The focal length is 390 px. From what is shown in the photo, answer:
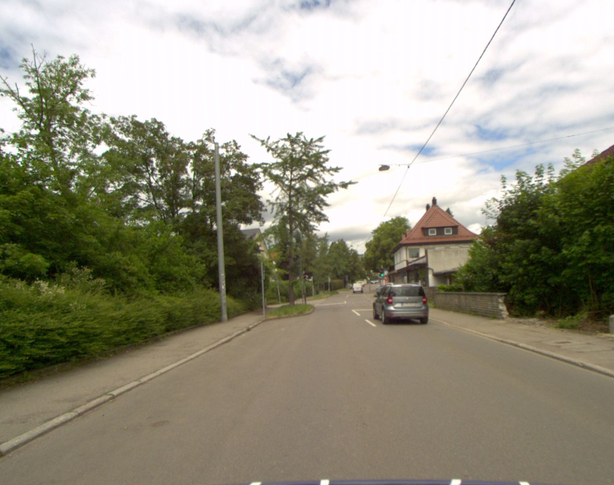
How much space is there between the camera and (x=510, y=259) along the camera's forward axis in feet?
46.7

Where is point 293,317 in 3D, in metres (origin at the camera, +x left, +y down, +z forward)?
(0.75, 4.42, 22.60)

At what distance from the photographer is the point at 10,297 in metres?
7.71

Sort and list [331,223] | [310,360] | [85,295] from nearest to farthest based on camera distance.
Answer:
[310,360]
[85,295]
[331,223]

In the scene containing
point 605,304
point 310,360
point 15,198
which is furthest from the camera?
point 605,304

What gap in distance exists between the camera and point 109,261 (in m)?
11.4

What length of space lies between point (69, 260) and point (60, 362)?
4482 millimetres

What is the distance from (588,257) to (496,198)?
4.47 meters

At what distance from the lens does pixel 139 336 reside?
1138 centimetres

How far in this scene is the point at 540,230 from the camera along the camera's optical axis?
1345 cm

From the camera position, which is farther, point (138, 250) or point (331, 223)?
point (331, 223)

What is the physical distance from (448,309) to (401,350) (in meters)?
12.2

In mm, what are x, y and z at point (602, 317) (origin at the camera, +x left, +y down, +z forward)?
(-9624, 2427, 11938)

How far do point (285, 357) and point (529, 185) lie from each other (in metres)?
10.8

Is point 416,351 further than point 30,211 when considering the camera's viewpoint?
No

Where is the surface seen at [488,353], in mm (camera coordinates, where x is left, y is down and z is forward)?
(-4221, 2569, 8571)

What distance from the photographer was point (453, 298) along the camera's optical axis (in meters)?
19.4

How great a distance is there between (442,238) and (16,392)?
156 feet

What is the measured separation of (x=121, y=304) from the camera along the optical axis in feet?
36.3

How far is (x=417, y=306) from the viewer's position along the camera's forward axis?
44.9 ft

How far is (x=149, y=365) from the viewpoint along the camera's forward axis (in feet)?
30.6

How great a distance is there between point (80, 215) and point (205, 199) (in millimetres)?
15267
